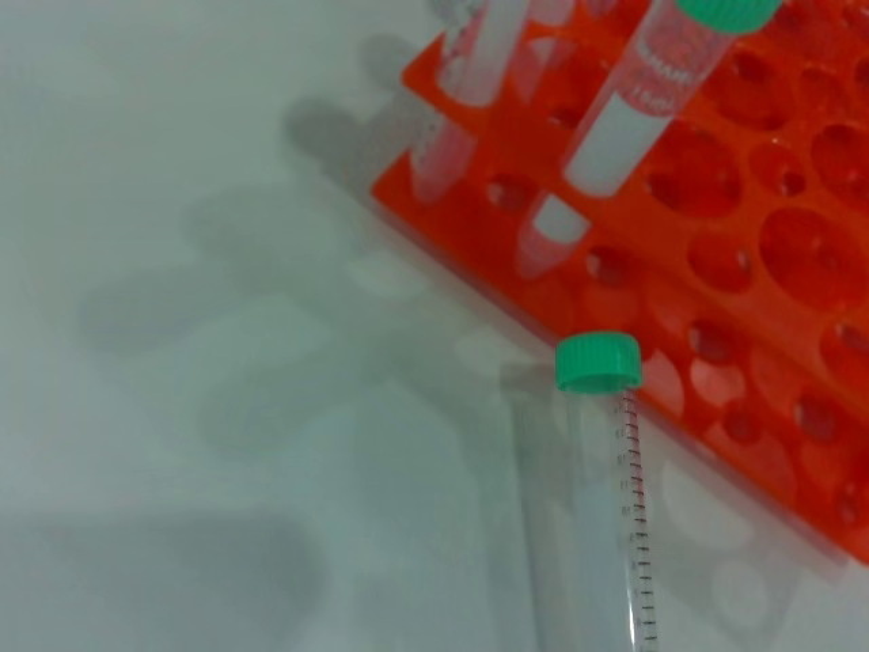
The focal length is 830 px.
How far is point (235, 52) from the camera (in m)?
0.25
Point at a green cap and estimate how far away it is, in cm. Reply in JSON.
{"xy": [599, 361], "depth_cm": 19.6}
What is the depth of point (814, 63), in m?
0.23
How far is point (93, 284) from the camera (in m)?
0.21
